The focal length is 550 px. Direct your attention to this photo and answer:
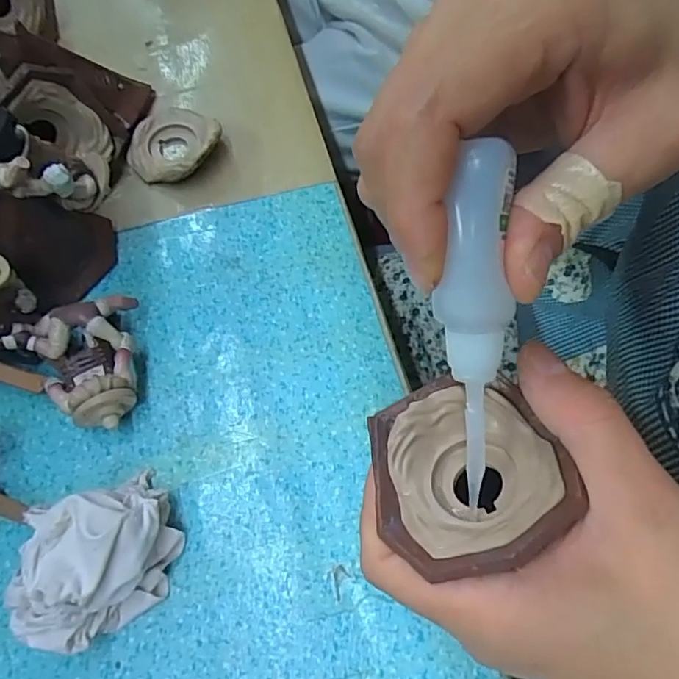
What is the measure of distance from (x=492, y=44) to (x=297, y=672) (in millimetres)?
223

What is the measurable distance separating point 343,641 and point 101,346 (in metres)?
0.164

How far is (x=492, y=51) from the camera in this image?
0.124m

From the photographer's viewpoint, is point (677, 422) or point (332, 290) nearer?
point (677, 422)

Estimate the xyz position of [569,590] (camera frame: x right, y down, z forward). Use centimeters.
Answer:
(6.2, 6.8, 14.8)

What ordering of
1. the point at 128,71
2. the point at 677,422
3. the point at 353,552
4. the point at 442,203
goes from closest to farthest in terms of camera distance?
the point at 442,203 → the point at 677,422 → the point at 353,552 → the point at 128,71

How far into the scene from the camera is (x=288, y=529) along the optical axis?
0.235 metres

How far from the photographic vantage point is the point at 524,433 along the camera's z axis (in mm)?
171

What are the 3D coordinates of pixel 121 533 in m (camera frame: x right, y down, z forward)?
(-0.082, 0.073, 0.206)

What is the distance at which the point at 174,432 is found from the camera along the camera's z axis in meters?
0.254

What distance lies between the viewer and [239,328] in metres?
0.272

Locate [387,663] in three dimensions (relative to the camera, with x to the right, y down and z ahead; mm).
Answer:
(19, 127, 215)

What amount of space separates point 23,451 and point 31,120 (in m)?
0.164

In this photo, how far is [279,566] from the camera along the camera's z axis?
229 mm

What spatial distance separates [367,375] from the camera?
0.856 feet

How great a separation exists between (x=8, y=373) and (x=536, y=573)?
23.1 centimetres

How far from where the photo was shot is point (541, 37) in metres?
0.123

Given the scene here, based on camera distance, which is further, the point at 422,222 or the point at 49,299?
the point at 49,299

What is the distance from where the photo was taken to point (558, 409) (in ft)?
0.528

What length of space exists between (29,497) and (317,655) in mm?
143

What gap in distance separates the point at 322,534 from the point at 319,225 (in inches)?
6.19

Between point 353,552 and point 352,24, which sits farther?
point 352,24

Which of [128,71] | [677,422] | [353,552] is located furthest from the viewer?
[128,71]
